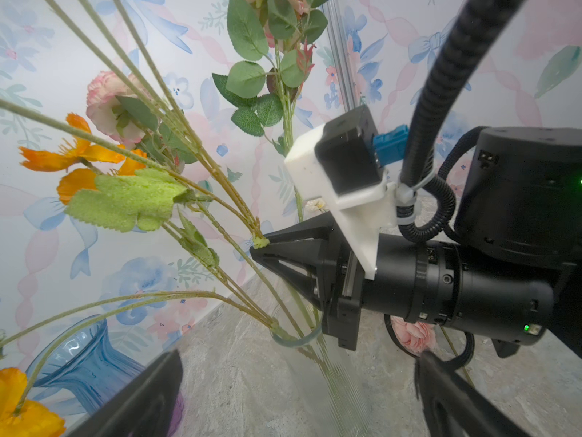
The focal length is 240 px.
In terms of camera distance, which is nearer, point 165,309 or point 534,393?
point 534,393

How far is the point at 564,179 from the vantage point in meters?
0.109

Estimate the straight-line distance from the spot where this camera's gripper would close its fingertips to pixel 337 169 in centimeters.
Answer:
8.4

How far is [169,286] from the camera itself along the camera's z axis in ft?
2.018

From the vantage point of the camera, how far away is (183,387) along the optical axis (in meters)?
0.490

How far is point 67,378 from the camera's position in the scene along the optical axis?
32.1cm

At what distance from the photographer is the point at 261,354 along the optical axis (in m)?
0.486

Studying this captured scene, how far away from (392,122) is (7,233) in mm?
954

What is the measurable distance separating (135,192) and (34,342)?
0.580 m

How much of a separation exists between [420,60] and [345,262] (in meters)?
0.702

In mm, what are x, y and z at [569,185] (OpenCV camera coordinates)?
(128, -14, 110)

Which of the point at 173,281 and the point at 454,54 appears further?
the point at 173,281

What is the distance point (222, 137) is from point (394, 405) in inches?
24.75

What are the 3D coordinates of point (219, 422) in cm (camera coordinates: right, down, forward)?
(-11.9, 31.9, 40.6)

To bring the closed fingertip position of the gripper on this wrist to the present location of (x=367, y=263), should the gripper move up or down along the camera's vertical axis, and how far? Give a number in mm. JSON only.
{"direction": "up", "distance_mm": 26}

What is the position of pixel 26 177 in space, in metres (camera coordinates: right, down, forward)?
(-0.474, -0.068, 0.452)

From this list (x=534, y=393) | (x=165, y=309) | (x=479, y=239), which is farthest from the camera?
(x=165, y=309)

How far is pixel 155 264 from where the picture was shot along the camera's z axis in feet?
1.941

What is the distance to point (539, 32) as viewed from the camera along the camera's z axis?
0.468 meters

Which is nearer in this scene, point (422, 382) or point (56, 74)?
point (422, 382)

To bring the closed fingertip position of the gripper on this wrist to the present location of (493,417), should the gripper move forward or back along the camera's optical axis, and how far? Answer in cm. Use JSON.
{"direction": "back", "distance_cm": 3.2}

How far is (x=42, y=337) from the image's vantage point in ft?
1.610

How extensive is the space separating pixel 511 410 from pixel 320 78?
83.2 centimetres

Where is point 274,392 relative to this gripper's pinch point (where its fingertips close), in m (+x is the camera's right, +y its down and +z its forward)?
(-0.030, 0.225, 0.322)

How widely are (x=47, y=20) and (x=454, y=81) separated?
26.15 inches

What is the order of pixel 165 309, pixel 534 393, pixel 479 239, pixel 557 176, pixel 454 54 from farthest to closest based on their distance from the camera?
pixel 165 309 > pixel 534 393 > pixel 479 239 > pixel 557 176 > pixel 454 54

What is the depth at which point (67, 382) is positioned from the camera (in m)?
0.325
